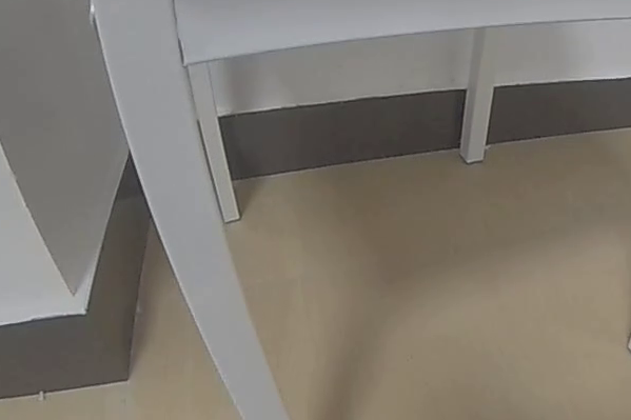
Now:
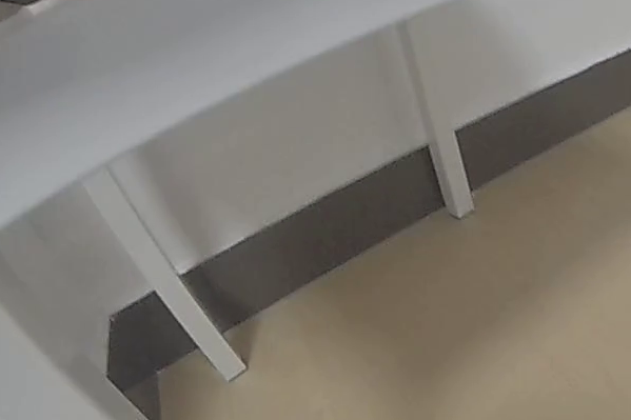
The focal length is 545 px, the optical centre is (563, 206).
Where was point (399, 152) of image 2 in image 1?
[439, 87]
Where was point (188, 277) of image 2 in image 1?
[222, 121]
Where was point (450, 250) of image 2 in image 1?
[449, 186]
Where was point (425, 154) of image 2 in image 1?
[460, 97]
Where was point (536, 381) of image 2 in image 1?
[483, 321]
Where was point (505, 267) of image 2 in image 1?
[490, 219]
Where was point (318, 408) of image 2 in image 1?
[292, 275]
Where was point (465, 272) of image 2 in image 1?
[455, 210]
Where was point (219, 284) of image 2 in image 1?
[243, 138]
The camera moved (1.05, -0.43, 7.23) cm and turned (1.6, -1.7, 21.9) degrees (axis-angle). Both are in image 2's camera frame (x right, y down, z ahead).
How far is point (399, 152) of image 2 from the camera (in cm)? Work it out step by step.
Match in image 1: (439, 87)
Lens distortion: small
Without the rotation = (439, 87) rotated by (-1.6, 1.7, -21.9) degrees = (424, 154)
Disparity in x = 424 - 399 = 25 px
Pixels from centre = 424 - 563 = -139 px
Depth = (focal length * move right - pixels from centre * move ahead) / disparity = (545 * 1.05 - (-139) * 7.23) / 25 = (572.25 - (-1004.97)) / 25 = 1577.22 / 25 = 63.1 cm
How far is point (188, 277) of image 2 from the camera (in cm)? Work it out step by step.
Match in image 1: (222, 121)
Lens distortion: too large to triangulate
Estimated depth ≈ 51.9 cm
